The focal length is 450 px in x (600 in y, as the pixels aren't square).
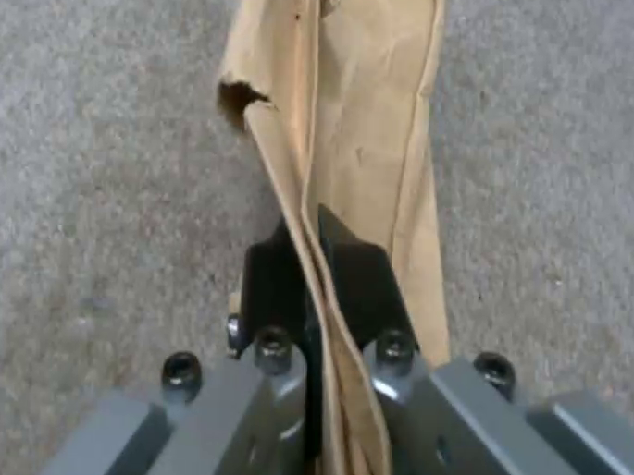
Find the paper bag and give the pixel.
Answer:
(347, 125)

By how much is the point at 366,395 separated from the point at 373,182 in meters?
0.089

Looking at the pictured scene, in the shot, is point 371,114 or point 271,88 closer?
point 271,88

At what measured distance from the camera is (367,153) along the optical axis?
0.567 ft

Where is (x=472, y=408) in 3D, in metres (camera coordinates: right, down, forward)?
(0.025, 0.021, 0.075)

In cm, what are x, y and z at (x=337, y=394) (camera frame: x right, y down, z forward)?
(0.4, 2.5, 9.5)

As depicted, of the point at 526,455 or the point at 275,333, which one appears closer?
the point at 526,455

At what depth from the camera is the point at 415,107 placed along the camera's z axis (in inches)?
6.96

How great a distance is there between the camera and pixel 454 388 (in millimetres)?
79

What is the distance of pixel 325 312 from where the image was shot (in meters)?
0.101

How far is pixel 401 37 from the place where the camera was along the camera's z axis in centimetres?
18.4

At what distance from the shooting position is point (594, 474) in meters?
0.073

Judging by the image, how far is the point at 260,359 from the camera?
3.51 inches

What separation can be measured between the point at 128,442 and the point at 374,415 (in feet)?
0.151

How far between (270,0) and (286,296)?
70 mm

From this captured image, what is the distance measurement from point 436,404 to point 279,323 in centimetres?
3.7

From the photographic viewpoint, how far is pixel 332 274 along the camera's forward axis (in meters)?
0.111

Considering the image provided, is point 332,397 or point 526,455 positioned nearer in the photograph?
point 526,455
